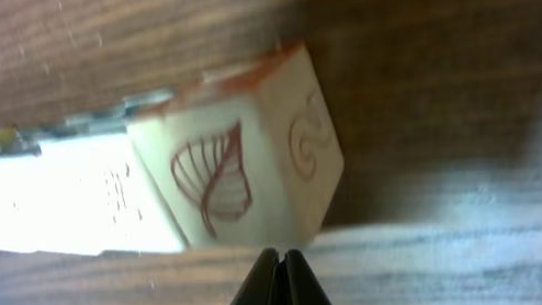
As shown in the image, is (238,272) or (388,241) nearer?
(388,241)

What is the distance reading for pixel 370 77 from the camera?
7.5cm

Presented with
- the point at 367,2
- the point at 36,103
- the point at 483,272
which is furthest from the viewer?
the point at 36,103

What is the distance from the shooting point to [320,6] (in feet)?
0.234

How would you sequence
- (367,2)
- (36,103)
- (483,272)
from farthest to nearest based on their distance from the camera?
(36,103) > (483,272) > (367,2)

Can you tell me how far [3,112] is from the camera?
0.133 metres

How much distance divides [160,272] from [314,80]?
0.356ft

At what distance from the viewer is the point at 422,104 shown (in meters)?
0.074

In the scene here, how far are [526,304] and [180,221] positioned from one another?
8.7cm

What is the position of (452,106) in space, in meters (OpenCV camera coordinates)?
(0.037, -0.009, 0.071)

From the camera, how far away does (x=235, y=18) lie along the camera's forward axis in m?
0.080

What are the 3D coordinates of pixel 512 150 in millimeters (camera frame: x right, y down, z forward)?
(50, 0, 71)

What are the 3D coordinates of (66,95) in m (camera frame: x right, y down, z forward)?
(-0.066, -0.018, 0.115)

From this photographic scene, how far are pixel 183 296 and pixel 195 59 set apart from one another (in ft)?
0.337

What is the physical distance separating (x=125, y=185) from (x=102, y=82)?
4.6 centimetres

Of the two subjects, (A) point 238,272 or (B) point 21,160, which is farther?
(A) point 238,272

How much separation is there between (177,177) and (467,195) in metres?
0.064

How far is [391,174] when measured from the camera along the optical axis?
85 mm

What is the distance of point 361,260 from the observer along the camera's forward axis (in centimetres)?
10.2

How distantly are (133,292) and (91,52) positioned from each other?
0.111 m

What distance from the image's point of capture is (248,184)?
63 millimetres

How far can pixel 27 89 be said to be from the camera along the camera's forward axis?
12.1 centimetres
